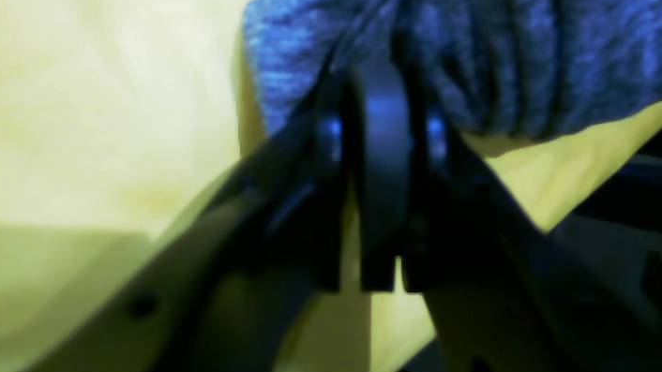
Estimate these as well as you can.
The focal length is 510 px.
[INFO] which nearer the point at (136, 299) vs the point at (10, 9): The point at (136, 299).
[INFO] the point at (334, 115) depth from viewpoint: 9.9 cm.
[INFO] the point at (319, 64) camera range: 11.0 cm.
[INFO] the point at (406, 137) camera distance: 9.4 cm.
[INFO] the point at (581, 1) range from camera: 9.4 cm.
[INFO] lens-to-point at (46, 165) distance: 10.2 cm.
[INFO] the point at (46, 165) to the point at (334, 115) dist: 5.5 cm.
